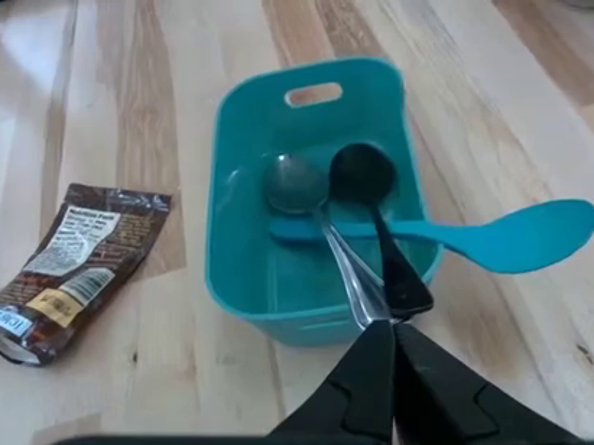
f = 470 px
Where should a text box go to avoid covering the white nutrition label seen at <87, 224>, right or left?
right
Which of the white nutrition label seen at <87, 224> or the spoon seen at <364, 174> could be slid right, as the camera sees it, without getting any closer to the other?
the spoon
